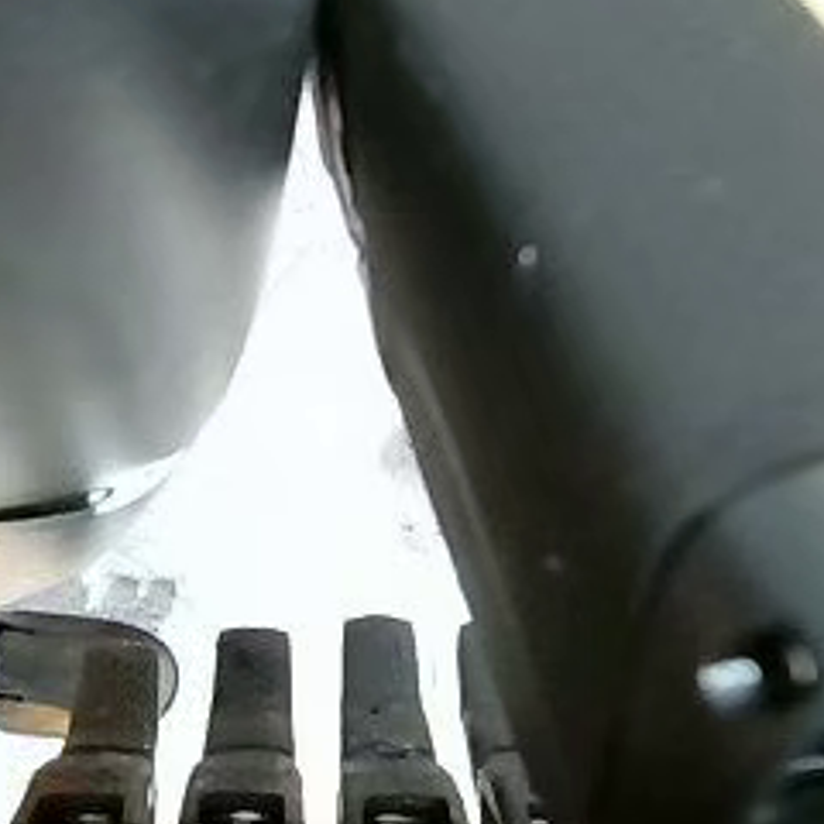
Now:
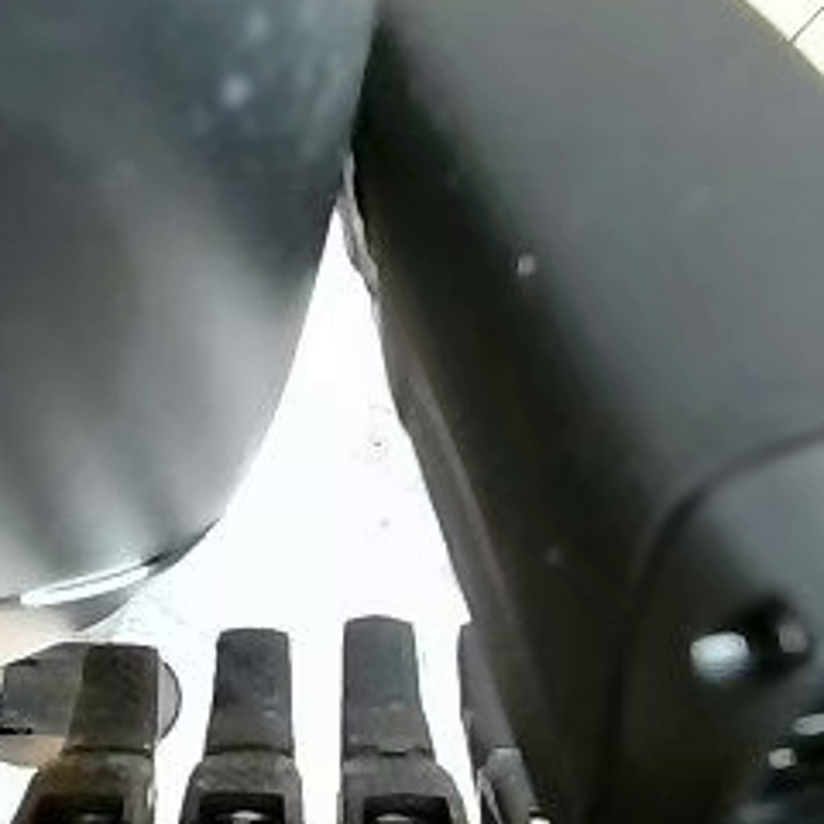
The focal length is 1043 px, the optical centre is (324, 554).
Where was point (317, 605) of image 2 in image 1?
[320, 601]
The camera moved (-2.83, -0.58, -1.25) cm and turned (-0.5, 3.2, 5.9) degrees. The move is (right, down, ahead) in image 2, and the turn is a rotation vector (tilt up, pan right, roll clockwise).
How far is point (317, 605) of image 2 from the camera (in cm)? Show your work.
Same point in image 1: (320, 601)
Lens distortion: small
Without the rotation = (320, 601) rotated by (0.5, -3.2, -5.9) degrees = (266, 595)
Disparity in x = 266 - 317 = -51 px
Pixels from centre = 266 - 324 = -58 px
Depth = (focal length · move right - pixels from centre · move ahead) / disparity = (1043 · (-2.83) - (-58) · (-1.25)) / (-51) = (-2951.69 - 72.5) / (-51) = -3024.19 / (-51) = 59.3 cm
